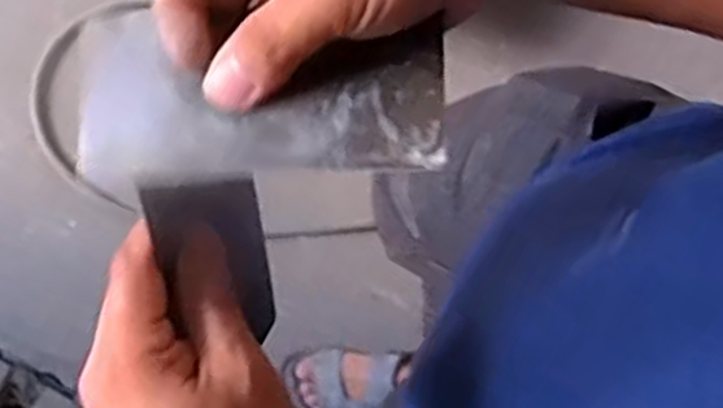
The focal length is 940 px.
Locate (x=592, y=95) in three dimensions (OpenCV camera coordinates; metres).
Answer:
(0.151, -0.073, 0.640)

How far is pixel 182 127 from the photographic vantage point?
0.320m

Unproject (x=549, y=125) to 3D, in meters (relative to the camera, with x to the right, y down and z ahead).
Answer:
(0.123, -0.053, 0.639)

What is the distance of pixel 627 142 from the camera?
50.0 cm

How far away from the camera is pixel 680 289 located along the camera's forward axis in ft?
1.036

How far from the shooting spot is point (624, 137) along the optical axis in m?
0.507

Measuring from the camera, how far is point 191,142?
0.319m

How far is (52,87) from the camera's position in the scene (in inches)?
52.82

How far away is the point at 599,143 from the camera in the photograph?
514 millimetres

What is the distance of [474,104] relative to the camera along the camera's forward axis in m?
0.771

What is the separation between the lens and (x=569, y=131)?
627mm
